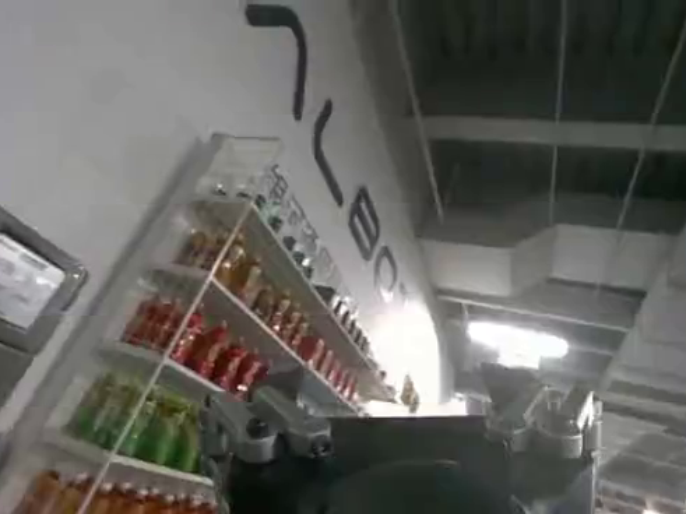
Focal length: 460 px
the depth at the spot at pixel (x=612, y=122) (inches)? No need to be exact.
134 in
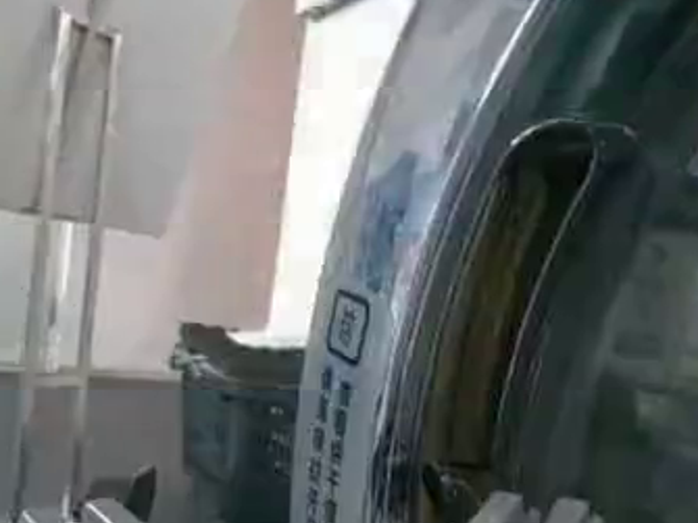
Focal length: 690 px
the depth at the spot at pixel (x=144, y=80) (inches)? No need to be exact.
58 in
